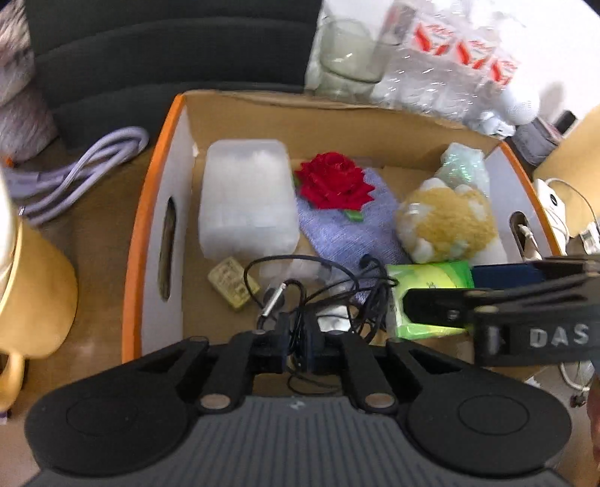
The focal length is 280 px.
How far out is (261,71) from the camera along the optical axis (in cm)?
19.4

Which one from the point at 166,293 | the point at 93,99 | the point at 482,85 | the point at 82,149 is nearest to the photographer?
the point at 166,293

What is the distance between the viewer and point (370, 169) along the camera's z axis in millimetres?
253

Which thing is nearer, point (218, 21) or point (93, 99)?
point (218, 21)

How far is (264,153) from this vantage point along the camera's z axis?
0.631 feet

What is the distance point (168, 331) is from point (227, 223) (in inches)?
2.89

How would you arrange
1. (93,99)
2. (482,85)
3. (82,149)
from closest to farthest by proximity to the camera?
(93,99), (82,149), (482,85)

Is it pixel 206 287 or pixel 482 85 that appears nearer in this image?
pixel 206 287

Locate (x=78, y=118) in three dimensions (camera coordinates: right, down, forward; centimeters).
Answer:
(-21.3, -12.8, 18.5)

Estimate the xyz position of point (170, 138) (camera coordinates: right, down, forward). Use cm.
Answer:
(-8.1, -7.2, 15.5)

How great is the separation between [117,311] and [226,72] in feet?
0.663

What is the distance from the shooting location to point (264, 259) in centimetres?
19.1

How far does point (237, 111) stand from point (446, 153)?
0.190m

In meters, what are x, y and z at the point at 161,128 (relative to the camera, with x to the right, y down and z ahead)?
(-0.128, -0.115, 0.223)

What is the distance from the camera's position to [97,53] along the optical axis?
0.139 m

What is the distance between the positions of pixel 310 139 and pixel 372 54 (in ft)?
0.523

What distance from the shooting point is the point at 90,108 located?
182 millimetres

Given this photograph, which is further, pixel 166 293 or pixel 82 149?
pixel 82 149

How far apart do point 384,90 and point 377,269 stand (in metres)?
0.257

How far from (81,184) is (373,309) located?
0.248 metres

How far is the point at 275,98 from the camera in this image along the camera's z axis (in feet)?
0.626

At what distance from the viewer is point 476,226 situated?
179mm

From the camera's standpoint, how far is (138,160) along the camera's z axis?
0.224m
